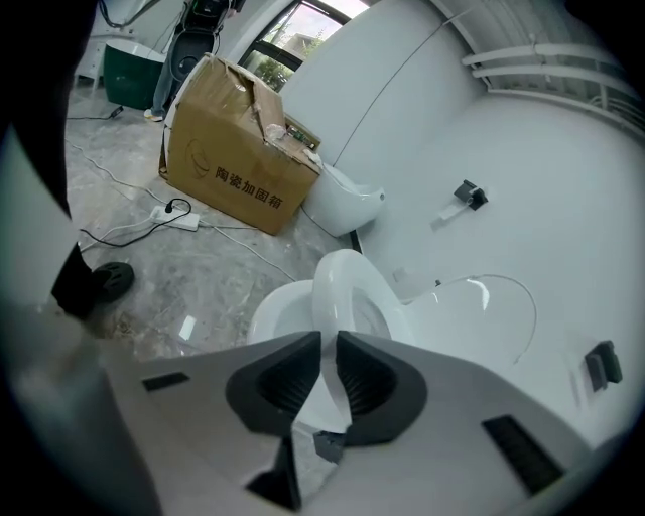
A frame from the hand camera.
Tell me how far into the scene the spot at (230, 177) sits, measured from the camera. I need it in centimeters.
Close to 62.3 centimeters.
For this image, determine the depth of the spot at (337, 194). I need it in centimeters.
Close to 117.6 centimeters.
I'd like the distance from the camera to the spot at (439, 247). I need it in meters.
Roughly 0.842 meters from the viewpoint.
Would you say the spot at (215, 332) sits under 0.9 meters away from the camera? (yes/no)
Yes.
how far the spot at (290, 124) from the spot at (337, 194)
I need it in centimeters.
It's about 65.2 centimeters.
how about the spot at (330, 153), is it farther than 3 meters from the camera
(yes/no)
No.
